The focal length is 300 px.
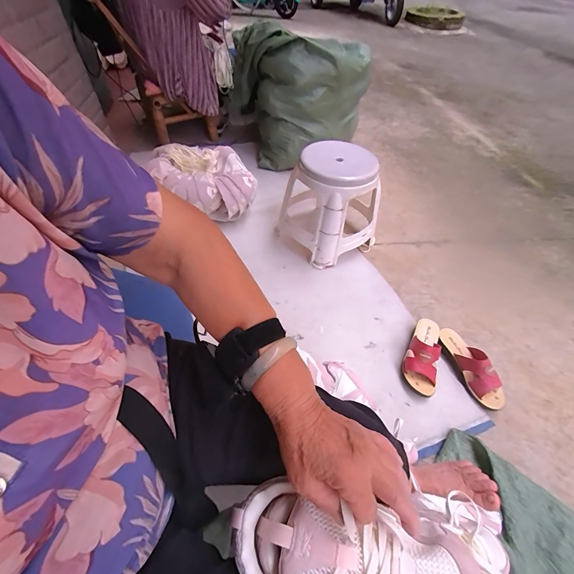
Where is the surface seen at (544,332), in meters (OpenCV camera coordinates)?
(0.795, 0.141, 0.926)

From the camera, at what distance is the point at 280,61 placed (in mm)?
1090

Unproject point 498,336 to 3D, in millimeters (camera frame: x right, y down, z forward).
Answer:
(628, 148, 893)

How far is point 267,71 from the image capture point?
3.838 feet

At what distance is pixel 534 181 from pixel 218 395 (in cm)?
198.7

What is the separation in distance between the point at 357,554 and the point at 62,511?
0.771 feet

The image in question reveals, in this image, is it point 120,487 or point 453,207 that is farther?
point 453,207

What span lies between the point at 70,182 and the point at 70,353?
0.352ft

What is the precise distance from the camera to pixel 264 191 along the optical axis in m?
1.371

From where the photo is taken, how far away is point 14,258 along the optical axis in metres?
0.158

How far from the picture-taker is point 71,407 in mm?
188

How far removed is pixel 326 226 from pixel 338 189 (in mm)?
121

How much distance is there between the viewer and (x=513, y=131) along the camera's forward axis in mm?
2005

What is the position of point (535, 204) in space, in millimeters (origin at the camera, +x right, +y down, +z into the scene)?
(1181, -390, 1429)

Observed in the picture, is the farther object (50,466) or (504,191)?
(504,191)

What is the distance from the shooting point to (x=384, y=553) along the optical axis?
267mm

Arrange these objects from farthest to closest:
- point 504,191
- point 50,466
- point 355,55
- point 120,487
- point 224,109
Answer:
point 224,109 → point 504,191 → point 355,55 → point 120,487 → point 50,466

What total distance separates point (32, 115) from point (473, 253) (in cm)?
126.0

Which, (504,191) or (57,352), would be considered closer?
(57,352)

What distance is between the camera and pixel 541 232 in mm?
1263

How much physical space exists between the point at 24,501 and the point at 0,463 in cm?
2.7

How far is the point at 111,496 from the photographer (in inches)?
9.21

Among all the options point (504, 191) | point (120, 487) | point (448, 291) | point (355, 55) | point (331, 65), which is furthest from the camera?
point (504, 191)
